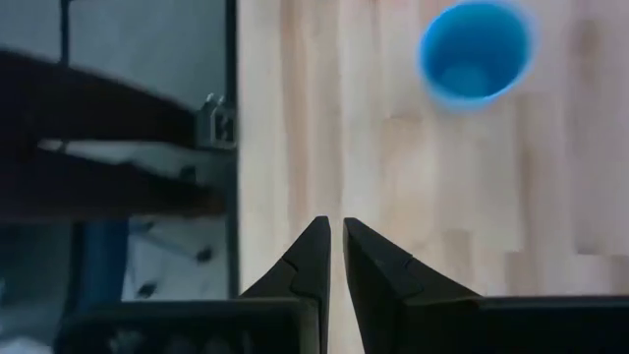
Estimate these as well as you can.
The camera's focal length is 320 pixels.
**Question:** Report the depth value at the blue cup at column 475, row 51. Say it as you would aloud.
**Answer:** thirty-one centimetres

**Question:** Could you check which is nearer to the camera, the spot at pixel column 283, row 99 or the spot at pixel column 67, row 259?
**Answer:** the spot at pixel column 283, row 99

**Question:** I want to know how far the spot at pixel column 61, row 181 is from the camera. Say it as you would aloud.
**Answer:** seventy-three centimetres

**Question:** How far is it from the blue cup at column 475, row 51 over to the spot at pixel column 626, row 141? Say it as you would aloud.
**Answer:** sixteen centimetres

